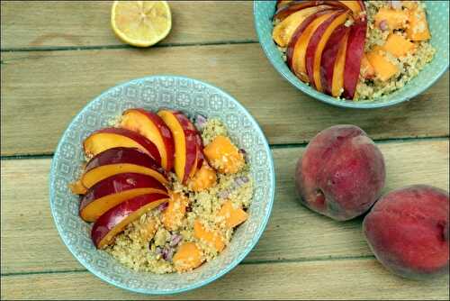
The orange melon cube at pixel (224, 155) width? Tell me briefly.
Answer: 2.2 centimetres or so.
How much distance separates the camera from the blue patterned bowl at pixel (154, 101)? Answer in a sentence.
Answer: I'd estimate 67.7 centimetres.
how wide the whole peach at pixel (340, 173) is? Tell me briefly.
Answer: Maybe 6.9 centimetres.
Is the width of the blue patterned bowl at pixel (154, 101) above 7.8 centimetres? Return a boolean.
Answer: true
